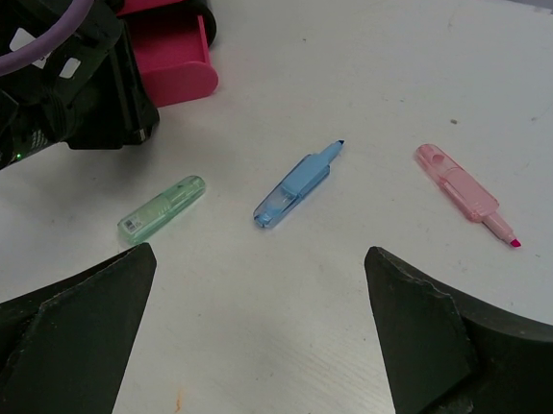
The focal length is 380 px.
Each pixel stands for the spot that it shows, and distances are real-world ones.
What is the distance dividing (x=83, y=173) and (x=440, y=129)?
35.7 cm

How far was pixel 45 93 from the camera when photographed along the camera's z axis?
0.218 m

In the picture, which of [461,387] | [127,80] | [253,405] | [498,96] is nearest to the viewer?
[461,387]

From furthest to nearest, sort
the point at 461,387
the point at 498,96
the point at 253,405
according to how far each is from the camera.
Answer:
the point at 498,96 > the point at 253,405 > the point at 461,387

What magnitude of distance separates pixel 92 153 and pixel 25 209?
0.278ft

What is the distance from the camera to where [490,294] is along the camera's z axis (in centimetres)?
27.3

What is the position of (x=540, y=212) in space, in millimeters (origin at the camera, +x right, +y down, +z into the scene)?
(216, 5, 305)

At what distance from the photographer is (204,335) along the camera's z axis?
0.908 ft

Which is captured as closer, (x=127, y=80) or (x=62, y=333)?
(x=62, y=333)

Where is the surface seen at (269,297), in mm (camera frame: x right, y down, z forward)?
(-5, 69, 288)

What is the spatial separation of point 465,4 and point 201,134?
1.223 ft

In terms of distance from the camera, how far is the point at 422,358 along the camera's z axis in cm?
9.5

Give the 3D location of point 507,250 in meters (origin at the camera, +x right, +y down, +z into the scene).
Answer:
(0.179, 0.034, 0.290)

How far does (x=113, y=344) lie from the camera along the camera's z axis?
4.48 inches

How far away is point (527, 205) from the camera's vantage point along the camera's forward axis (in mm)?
310

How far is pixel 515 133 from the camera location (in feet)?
1.155

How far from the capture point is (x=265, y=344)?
269mm

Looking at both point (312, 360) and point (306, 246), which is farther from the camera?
point (306, 246)

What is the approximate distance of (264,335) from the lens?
0.272 m

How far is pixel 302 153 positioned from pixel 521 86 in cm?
23.8

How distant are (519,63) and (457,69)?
65 millimetres

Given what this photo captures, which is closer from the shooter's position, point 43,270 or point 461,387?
point 461,387

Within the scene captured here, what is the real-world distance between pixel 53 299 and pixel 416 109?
0.373 meters
